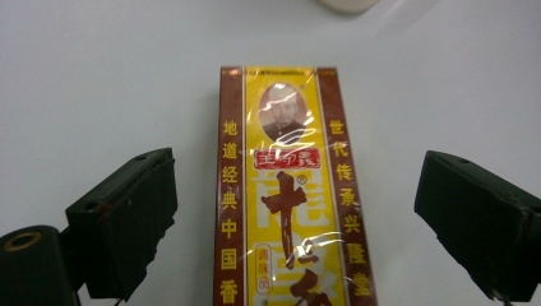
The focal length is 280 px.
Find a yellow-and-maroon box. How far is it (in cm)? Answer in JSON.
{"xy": [291, 258], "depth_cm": 10.1}
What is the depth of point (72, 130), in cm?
14.3
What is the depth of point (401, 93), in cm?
16.5
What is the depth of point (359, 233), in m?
0.11
